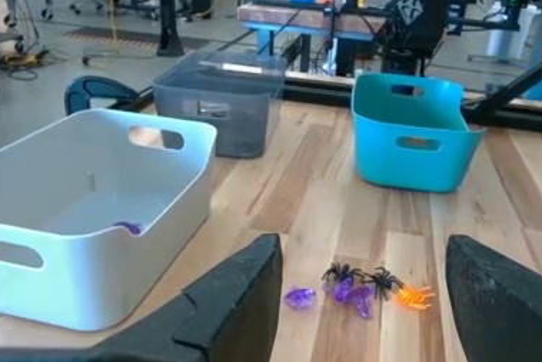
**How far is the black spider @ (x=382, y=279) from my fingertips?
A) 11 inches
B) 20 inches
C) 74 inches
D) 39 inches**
A

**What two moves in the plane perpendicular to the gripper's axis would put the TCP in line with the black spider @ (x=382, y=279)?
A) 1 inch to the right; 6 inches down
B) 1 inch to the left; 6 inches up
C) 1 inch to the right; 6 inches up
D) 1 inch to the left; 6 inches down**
A

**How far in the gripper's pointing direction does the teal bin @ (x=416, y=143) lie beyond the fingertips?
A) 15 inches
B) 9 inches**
A

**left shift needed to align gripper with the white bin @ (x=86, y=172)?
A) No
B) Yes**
B

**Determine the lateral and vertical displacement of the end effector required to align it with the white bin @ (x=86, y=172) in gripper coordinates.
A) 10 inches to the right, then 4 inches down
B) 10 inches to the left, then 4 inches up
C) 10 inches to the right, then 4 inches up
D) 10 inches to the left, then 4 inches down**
D

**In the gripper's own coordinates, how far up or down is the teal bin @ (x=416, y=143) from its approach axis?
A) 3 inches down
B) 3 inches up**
A

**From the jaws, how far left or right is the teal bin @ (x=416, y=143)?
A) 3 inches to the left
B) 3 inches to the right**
B

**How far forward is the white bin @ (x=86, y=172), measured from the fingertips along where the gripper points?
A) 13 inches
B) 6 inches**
A

